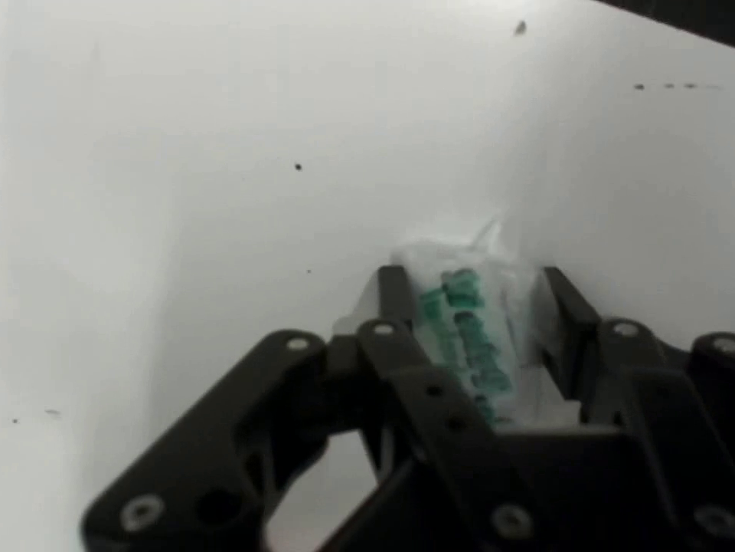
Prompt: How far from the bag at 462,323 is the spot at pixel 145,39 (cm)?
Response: Approx. 11.1 centimeters.

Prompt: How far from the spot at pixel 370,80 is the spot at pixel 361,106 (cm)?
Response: Approx. 0.7 centimeters.

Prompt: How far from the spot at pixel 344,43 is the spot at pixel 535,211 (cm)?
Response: Approx. 6.9 centimeters.

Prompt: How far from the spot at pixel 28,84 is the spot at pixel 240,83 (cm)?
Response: Approx. 5.5 centimeters.

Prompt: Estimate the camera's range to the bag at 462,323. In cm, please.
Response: Approx. 15.8 centimeters.

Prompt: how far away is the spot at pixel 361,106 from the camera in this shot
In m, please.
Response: Approx. 0.148 meters.

